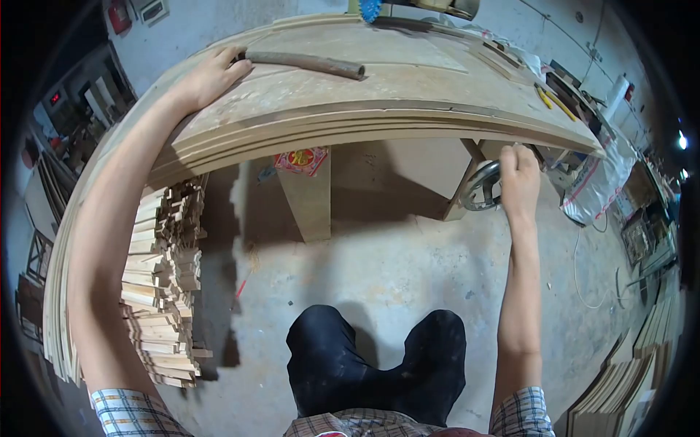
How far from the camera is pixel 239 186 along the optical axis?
119.9 cm

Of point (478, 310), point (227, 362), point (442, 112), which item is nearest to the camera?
point (442, 112)

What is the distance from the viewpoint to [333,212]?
1.199 m

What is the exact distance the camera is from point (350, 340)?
523mm

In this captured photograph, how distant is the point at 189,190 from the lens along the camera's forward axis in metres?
0.713

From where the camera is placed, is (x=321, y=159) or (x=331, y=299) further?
(x=331, y=299)

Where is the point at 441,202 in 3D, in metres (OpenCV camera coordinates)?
(0.477, -0.171, 1.133)

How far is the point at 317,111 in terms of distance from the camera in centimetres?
20.0

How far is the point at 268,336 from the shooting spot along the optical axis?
85.5 cm

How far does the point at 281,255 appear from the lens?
39.81 inches

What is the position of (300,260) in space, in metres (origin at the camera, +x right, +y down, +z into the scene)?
(-0.230, 0.118, 1.001)

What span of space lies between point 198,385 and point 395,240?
1.227 meters

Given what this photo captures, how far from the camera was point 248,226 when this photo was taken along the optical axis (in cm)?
108.8

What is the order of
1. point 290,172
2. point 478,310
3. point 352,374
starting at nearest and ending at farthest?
point 352,374
point 290,172
point 478,310

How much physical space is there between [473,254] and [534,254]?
0.859 metres

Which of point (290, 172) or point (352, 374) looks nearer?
point (352, 374)

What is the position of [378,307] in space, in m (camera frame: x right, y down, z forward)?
(0.114, 0.312, 0.927)

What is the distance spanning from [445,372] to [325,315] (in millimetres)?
339

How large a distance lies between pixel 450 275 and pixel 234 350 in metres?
1.061

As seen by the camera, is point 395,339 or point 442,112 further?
point 395,339

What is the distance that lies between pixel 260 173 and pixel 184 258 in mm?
738

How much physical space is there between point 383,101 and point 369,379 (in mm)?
539

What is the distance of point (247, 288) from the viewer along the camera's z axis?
941 millimetres
